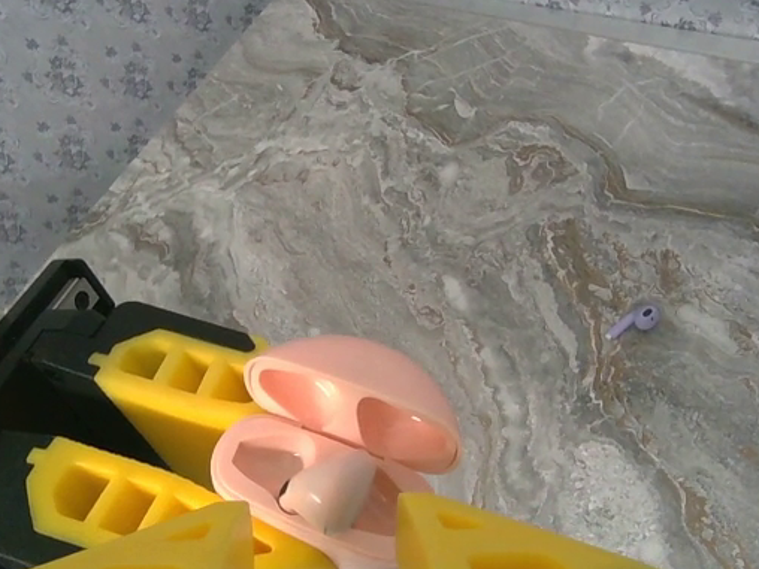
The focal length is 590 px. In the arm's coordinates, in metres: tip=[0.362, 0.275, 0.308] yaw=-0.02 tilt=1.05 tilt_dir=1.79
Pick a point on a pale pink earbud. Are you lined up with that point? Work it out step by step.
Pale pink earbud: pixel (326, 492)
Going straight down, the gripper lands at: (369, 544)
Gap right in the image ≈ -0.005 m
Gap up in the image ≈ 0.009 m
Image right, in the arm's axes = (cos(yaw), sin(yaw)) = (cos(-0.02), sin(-0.02)) = (1.000, -0.020)
Image up, in the arm's axes = (-sin(yaw), cos(yaw)) = (0.020, 1.000)
Move = gap right × image right + gap up × image up = -0.005 × (1.000, -0.020) + 0.009 × (0.020, 1.000) = (-0.005, 0.009) m
Target = tip + move = (0.362, 0.275) + (-0.005, 0.009) = (0.357, 0.284) m
Length of the move = √((-0.005)² + 0.009²) = 0.010 m
Lined up (within 0.02 m)? 0.010 < 0.02, so yes
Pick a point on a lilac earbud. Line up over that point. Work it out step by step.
Lilac earbud: pixel (641, 317)
Going straight down, the gripper lands at: (369, 544)
Gap right in the image ≈ 0.099 m
Gap up in the image ≈ 0.158 m
Image right, in the arm's axes = (cos(yaw), sin(yaw)) = (cos(-0.02), sin(-0.02)) = (1.000, -0.020)
Image up, in the arm's axes = (-sin(yaw), cos(yaw)) = (0.020, 1.000)
Move = gap right × image right + gap up × image up = 0.099 × (1.000, -0.020) + 0.158 × (0.020, 1.000) = (0.102, 0.156) m
Target = tip + move = (0.362, 0.275) + (0.102, 0.156) = (0.464, 0.431) m
Length of the move = √(0.102² + 0.156²) = 0.186 m
Already lined up (within 0.02 m)? 0.186 ≥ 0.02, so no
